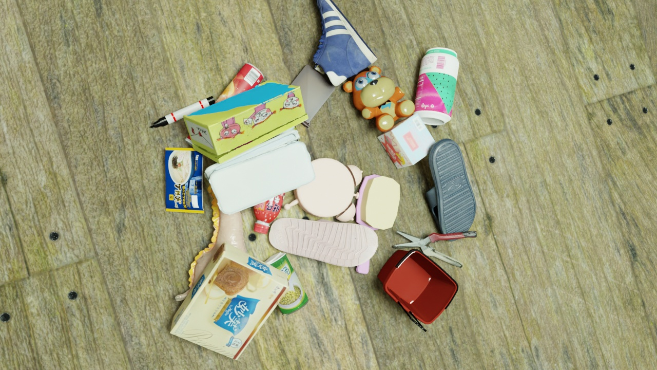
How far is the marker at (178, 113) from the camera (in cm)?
100.8
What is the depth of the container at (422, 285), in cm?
101.0
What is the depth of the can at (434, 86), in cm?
111.0
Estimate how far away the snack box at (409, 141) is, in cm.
108.2
